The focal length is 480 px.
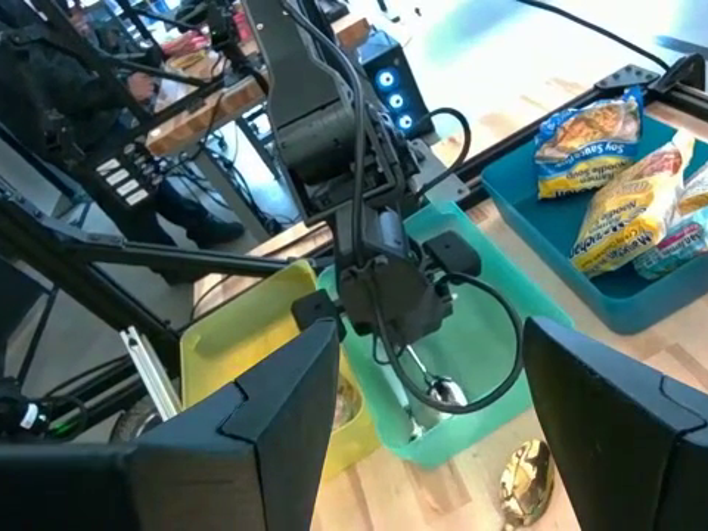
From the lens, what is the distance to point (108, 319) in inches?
23.44

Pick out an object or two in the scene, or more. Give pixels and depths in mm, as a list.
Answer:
- teal bin (494, 370): 455 mm

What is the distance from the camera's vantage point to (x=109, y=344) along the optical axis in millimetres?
2414

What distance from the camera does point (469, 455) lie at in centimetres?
41.3

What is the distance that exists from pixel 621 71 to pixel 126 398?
0.819 m

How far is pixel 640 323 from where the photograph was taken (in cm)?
39.8

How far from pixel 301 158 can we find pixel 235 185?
139.3 centimetres

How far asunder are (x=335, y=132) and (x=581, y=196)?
35.1cm

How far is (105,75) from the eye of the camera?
1501 mm

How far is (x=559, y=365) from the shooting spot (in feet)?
0.280

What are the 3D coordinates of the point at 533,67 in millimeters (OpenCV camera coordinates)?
(972, -1076, 2523)

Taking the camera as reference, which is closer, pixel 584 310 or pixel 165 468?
pixel 165 468

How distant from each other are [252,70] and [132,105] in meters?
0.400

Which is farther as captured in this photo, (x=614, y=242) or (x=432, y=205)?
(x=432, y=205)

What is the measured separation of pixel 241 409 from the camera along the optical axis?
6.8cm

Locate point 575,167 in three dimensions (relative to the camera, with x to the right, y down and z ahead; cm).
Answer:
(24.8, -11.0, 51.7)

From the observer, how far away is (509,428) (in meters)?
0.412

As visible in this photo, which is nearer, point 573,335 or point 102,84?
point 573,335
